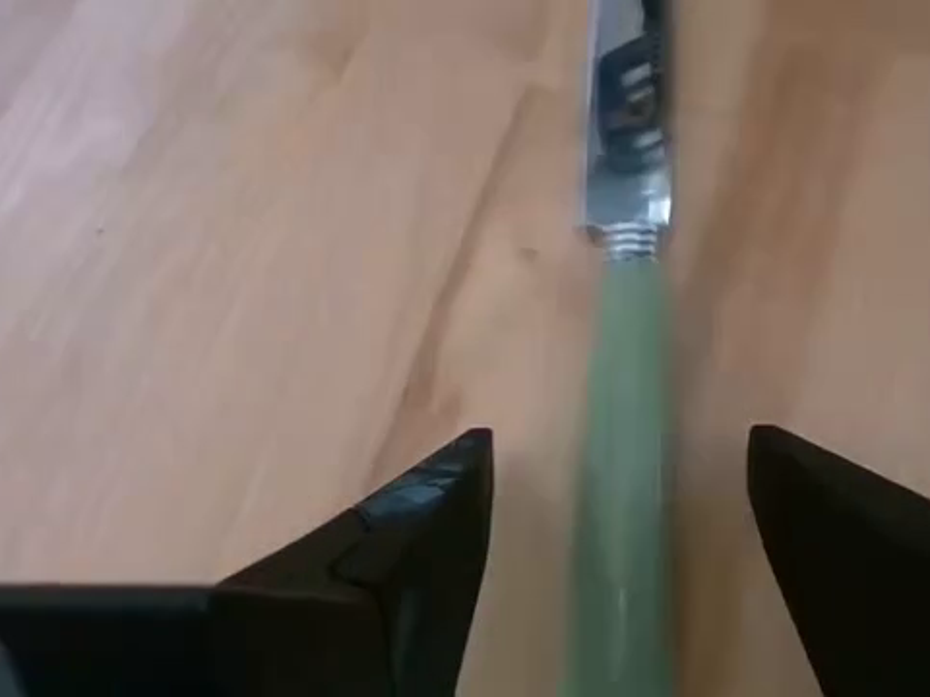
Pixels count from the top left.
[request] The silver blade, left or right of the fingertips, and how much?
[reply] 3mm to the right.
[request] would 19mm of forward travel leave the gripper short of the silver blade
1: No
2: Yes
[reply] 2
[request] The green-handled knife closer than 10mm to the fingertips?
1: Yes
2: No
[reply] 2
